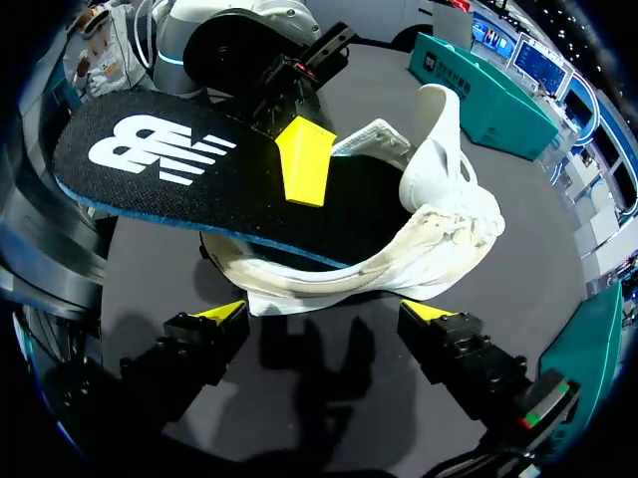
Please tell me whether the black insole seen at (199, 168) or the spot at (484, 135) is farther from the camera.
The spot at (484, 135) is more distant.
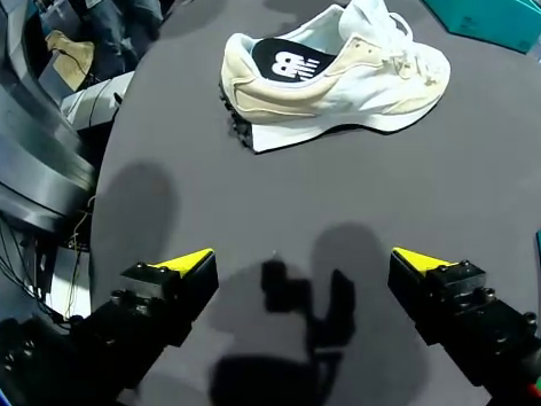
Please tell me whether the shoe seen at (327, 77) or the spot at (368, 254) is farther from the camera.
The spot at (368, 254) is more distant.
